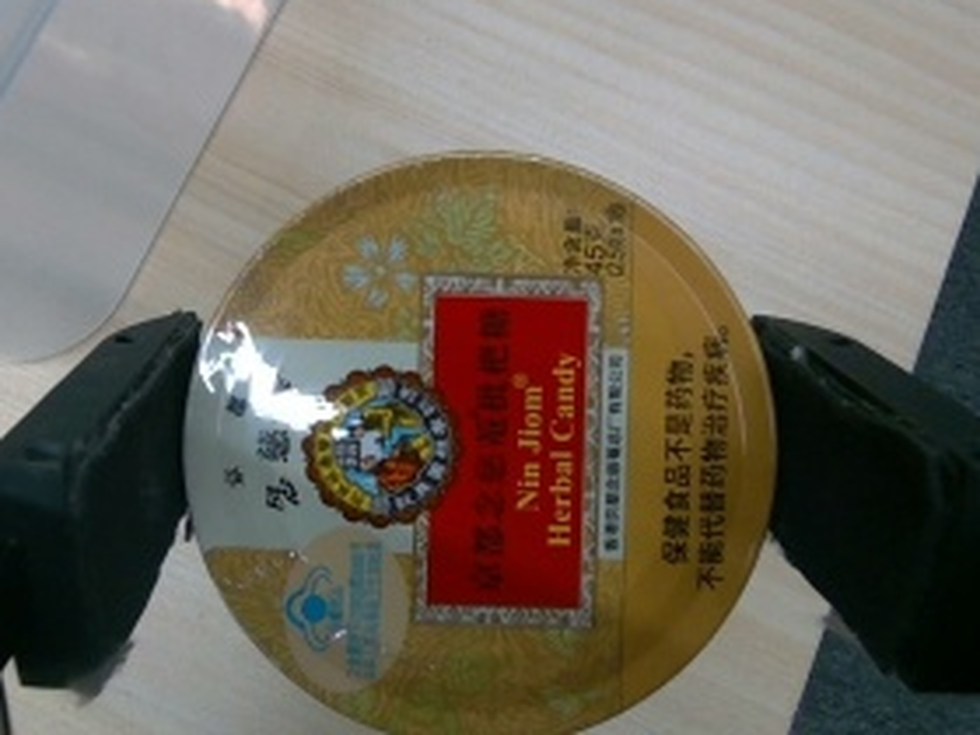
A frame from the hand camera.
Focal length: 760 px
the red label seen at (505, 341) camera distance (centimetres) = 7.7
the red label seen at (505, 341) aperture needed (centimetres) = 1.2
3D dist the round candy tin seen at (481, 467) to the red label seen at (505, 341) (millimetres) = 13
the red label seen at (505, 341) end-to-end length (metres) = 0.031
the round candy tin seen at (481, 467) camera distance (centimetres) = 7.6
